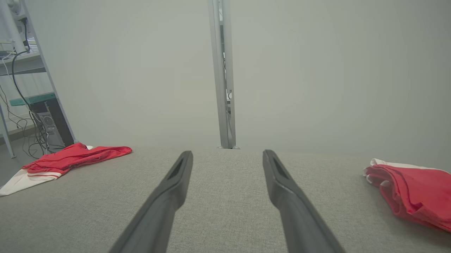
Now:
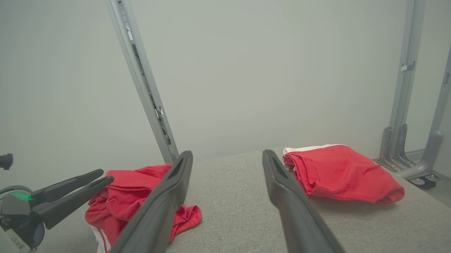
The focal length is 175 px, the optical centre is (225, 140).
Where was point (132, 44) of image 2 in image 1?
[220, 25]
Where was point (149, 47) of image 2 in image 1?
[236, 29]
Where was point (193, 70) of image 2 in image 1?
[273, 58]
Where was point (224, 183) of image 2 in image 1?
[296, 178]
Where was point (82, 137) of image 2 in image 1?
[157, 105]
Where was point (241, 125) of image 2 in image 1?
[308, 124]
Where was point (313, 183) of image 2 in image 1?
[418, 204]
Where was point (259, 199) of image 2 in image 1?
[338, 204]
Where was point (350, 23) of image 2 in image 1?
out of view
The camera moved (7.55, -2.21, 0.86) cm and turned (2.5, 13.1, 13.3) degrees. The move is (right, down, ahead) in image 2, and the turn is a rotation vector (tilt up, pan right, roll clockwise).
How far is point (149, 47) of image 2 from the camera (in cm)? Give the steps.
In image 1: (236, 29)
Lens distortion: small
Corrected for the turn = (236, 29) rotated by (-2.5, -13.1, -13.3) degrees = (171, 42)
Parallax in x = 171 − 149 = 22 px
Pixels from centre = 171 − 225 = -54 px
Depth = (focal length × move right − pixels from centre × move ahead) ÷ parallax = (175 × 7.55 − (-54) × 0.86) ÷ 22 = (1321.25 − (-46.44)) ÷ 22 = 1367.69 ÷ 22 = 62.2 cm
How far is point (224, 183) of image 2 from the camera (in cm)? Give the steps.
In image 1: (296, 178)
Lens distortion: small
Corrected for the turn = (296, 178) rotated by (-2.5, -13.1, -13.3) degrees = (260, 171)
Parallax in x = 260 − 224 = 36 px
Pixels from centre = 260 − 225 = 35 px
Depth = (focal length × move right − pixels from centre × move ahead) ÷ parallax = (175 × 7.55 − 35 × 0.86) ÷ 36 = (1321.25 − 30.1) ÷ 36 = 1291.15 ÷ 36 = 35.9 cm
